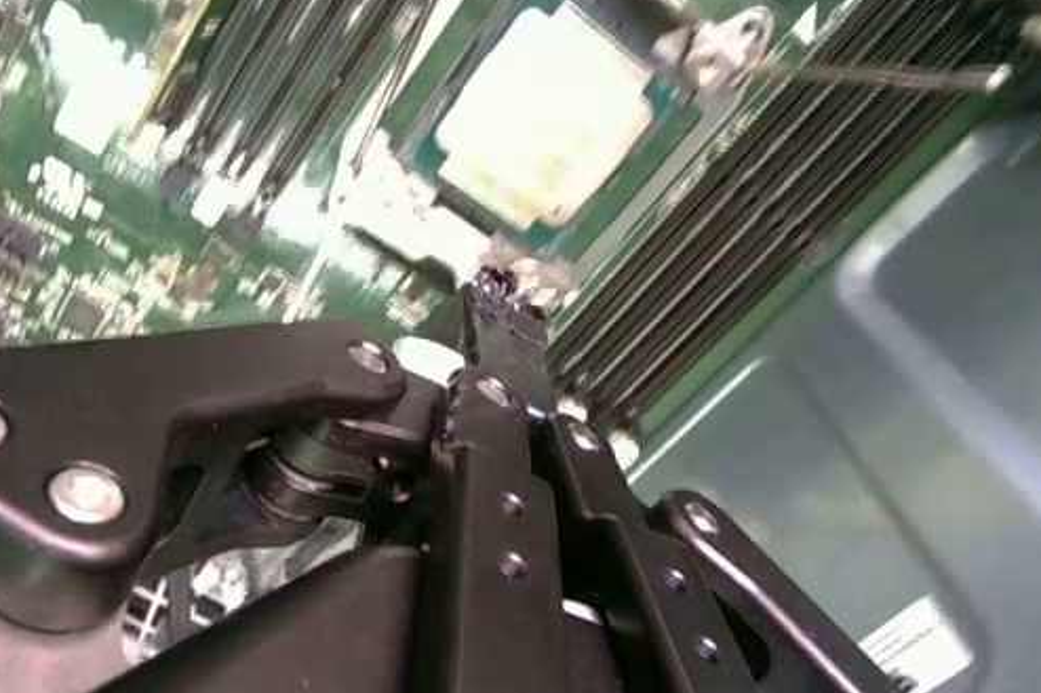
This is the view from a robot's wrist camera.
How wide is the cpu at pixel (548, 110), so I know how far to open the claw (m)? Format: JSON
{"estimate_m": 0.043}
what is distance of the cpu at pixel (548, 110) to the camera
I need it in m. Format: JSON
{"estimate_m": 0.204}
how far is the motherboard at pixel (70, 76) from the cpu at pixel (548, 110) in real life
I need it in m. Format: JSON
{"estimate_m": 0.120}
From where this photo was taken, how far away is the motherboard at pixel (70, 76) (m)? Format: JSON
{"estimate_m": 0.209}
